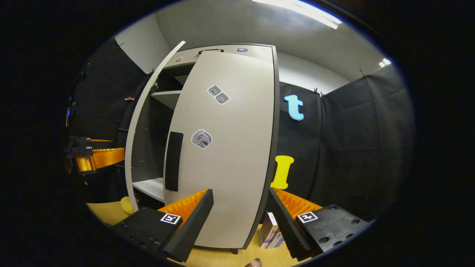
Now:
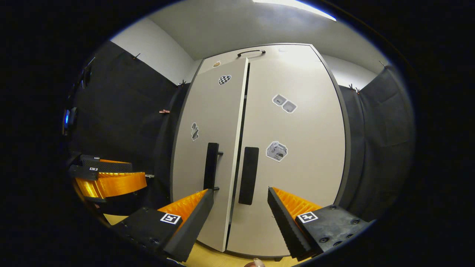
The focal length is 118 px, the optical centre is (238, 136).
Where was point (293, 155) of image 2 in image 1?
[218, 144]
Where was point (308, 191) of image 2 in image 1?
[231, 177]
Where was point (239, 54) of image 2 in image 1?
[200, 51]
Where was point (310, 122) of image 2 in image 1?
[237, 114]
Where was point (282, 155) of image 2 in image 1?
[206, 143]
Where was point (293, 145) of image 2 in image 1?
[219, 135]
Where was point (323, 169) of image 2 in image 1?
[245, 158]
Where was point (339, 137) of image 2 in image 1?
[266, 130]
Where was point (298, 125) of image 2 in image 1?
[225, 116]
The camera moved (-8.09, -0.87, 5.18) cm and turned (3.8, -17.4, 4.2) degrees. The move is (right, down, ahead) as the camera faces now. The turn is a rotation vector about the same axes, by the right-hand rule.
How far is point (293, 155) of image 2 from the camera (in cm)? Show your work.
Match in image 1: (218, 144)
Lens distortion: too large to triangulate
Depth by eye: about 23.2 cm
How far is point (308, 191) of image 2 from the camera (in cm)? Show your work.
Match in image 1: (231, 177)
Lens distortion: too large to triangulate
Depth by eye: about 19.9 cm
